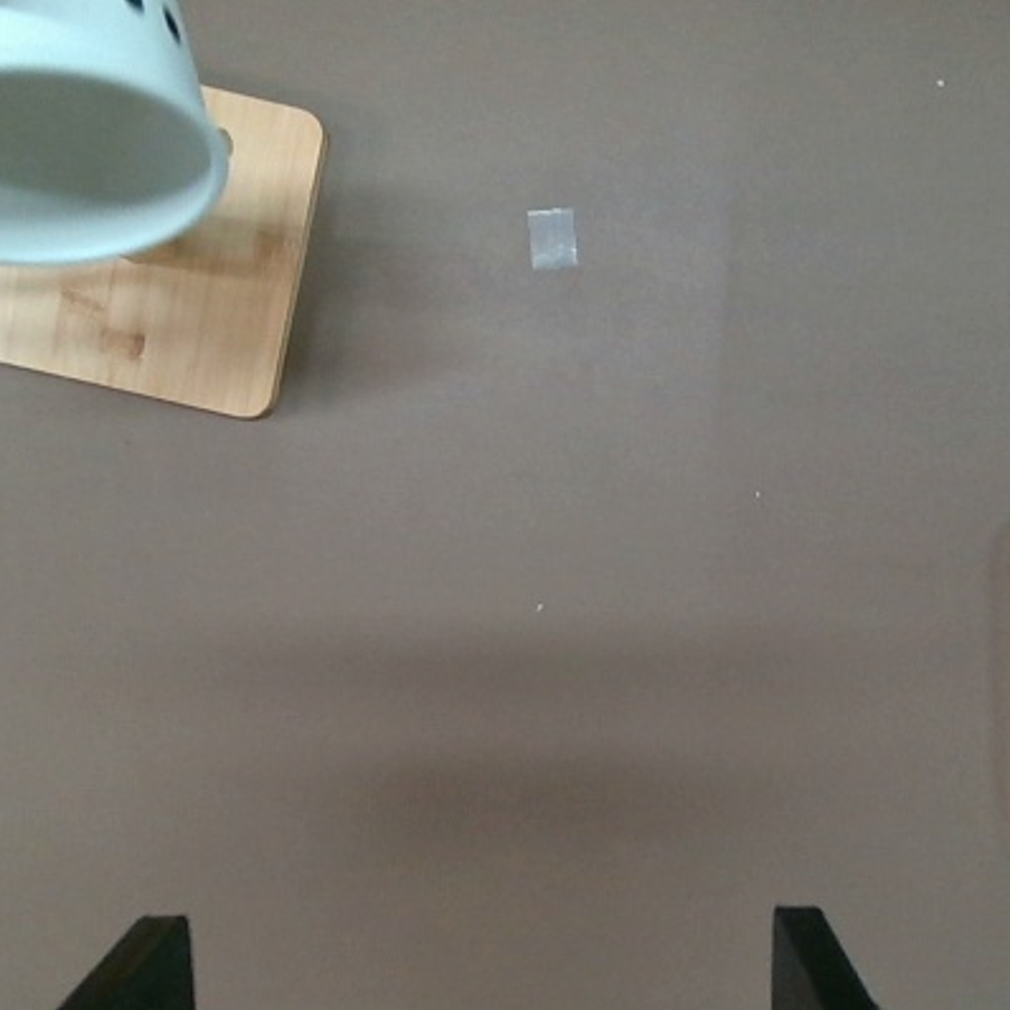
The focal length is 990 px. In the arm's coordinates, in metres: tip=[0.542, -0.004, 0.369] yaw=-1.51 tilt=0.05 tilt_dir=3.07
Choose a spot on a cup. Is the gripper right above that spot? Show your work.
Cup: pixel (16, 100)
Spot straight below the gripper: (537, 579)
Gap right in the picture ≈ -0.126 m
Gap up in the picture ≈ 0.170 m
Picture right, in the arm's axes = (cos(yaw), sin(yaw)) = (cos(-1.51), sin(-1.51)) = (0.061, -0.998)
Picture up, in the arm's axes = (-sin(yaw), cos(yaw)) = (0.998, 0.061)
Move = gap right × picture right + gap up × picture up = -0.126 × (0.061, -0.998) + 0.170 × (0.998, 0.061) = (0.162, 0.136) m
New position = tip + move = (0.542, -0.004) + (0.162, 0.136) = (0.704, 0.132) m
Length of the move = √(0.162² + 0.136²) = 0.212 m
Lined up (within 0.02 m)? 0.212 ≥ 0.02, so no
